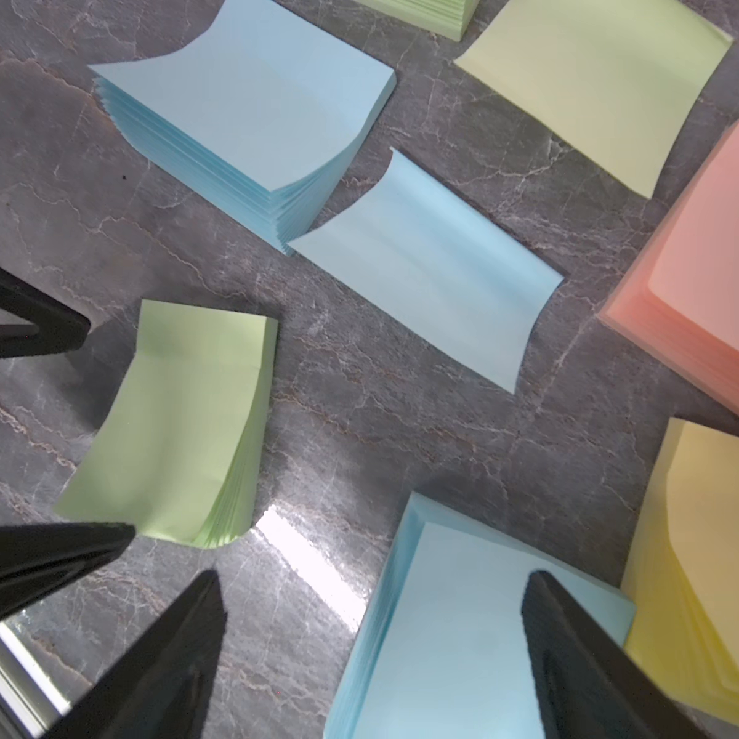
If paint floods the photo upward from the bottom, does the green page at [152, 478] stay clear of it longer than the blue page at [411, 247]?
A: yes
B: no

B

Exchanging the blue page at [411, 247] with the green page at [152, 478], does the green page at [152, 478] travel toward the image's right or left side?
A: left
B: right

B

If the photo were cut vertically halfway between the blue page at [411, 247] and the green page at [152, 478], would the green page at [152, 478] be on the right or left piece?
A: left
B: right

A

